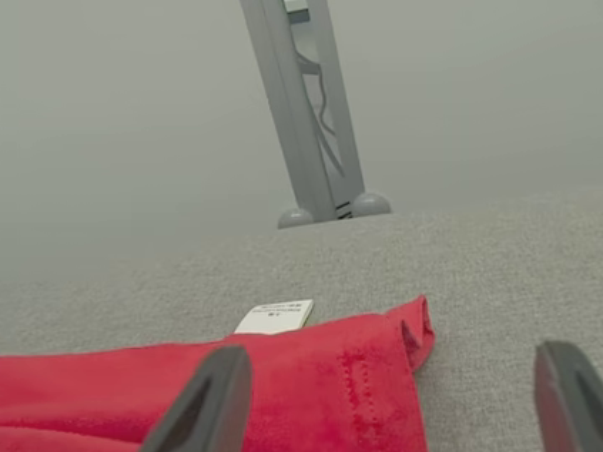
How much extra distance from the camera does pixel (385, 113) have compared with pixel (267, 437)?
Answer:
492 mm
Could you estimate how far pixel (254, 158) is from the camera?
Answer:
705 mm
Please tell me the depth of pixel (468, 284) as seen from the camera.
Answer:
287 mm
Depth of pixel (196, 408) from the viewer?
Answer:
93 mm
I want to know how far pixel (387, 257) is from the camera.
Answer:
329 mm
How much distance separates the camera from pixel (83, 230)?
Answer:
768 mm
